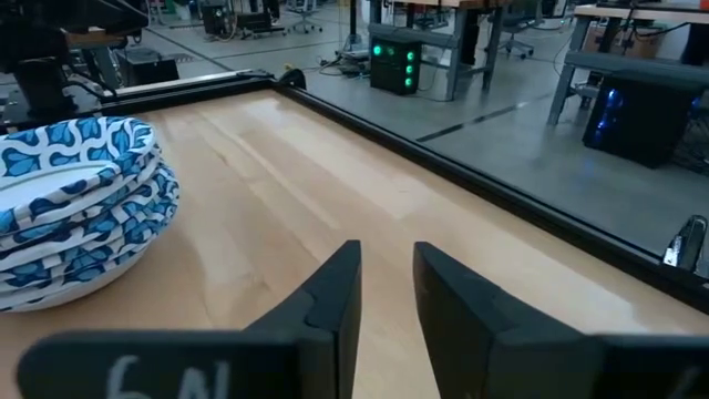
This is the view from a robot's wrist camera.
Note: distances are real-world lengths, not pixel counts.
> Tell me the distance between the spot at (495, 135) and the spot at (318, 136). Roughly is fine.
I get 105 inches.
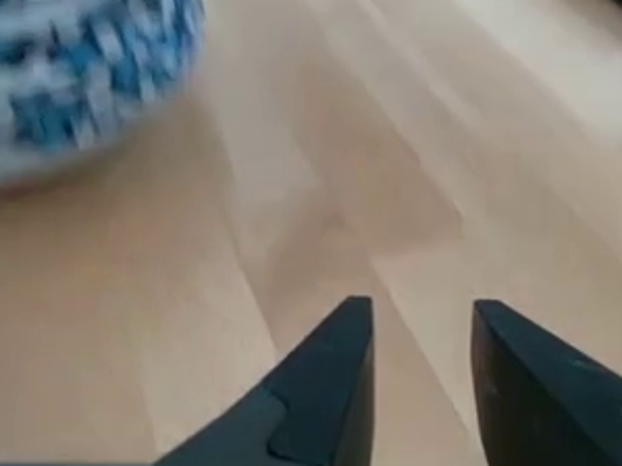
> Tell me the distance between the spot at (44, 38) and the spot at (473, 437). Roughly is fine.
I get 8 inches.
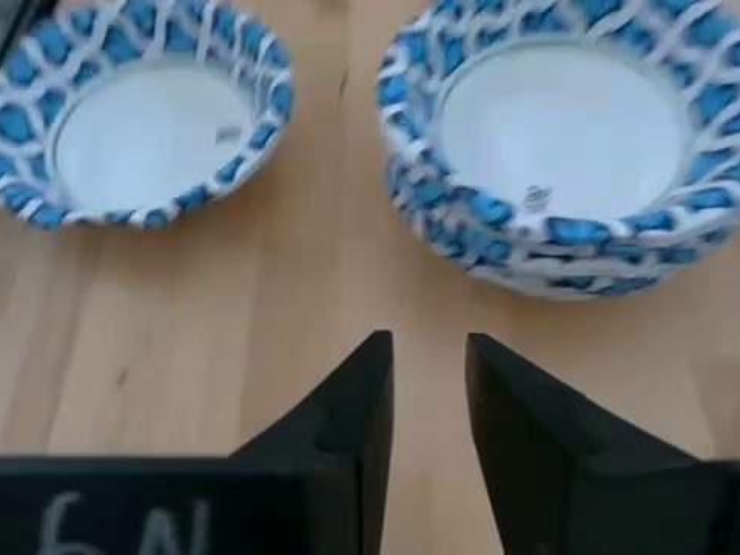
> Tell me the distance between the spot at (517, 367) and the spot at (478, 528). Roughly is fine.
I get 7 inches.
